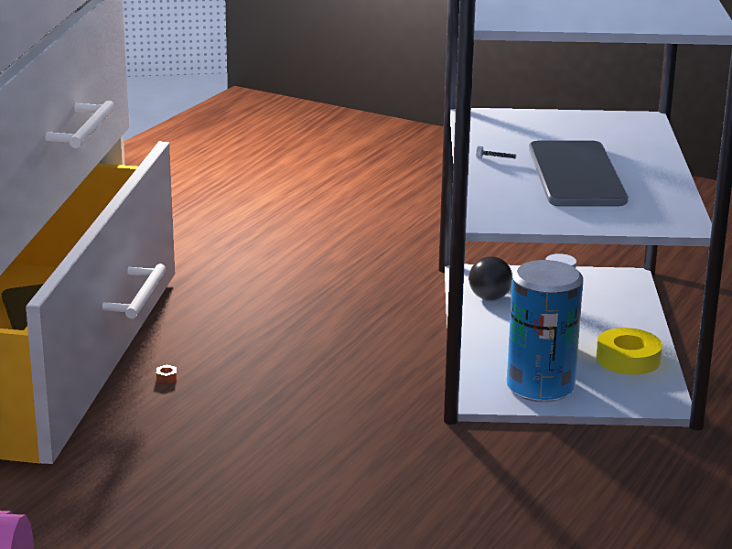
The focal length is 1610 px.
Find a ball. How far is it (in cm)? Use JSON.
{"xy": [490, 278], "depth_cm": 169.1}
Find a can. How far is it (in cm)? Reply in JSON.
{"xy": [544, 330], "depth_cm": 148.8}
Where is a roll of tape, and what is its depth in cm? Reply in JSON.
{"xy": [629, 350], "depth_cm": 158.0}
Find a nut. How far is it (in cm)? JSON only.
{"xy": [166, 374], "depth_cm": 156.0}
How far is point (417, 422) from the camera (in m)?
1.504
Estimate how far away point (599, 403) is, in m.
1.524
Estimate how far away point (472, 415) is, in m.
1.503
